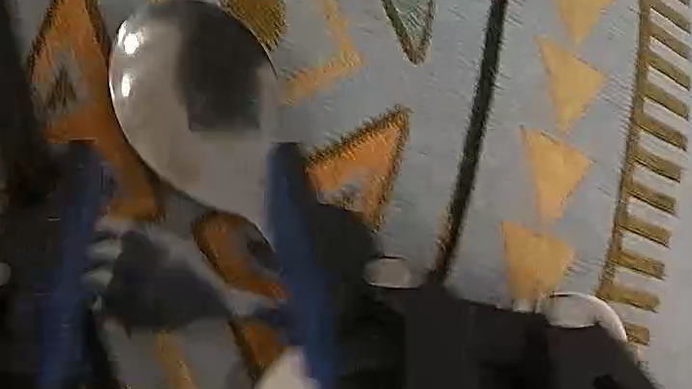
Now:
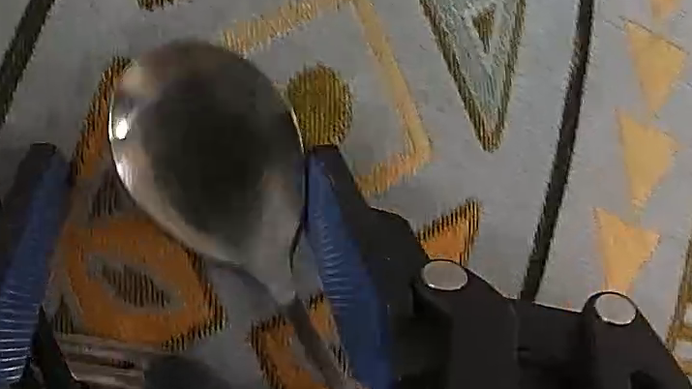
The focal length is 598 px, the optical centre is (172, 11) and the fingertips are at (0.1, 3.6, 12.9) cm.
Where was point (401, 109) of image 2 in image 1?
[331, 21]
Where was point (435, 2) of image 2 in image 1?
out of view
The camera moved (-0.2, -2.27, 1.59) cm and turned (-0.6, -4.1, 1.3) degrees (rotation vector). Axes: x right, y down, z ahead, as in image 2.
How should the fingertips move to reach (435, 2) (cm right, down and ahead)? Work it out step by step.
Same point in image 1: out of view, so can't triangulate
Depth ≈ 13.5 cm
Right of the camera ≈ 6.3 cm
Down from the camera ≈ -0.2 cm
Offset = (right, down, depth) - fingertips = (6.3, -0.2, 13.5) - (0.1, 3.6, 12.9) = (6.2, -3.8, 0.6) cm
Between the fingers? no
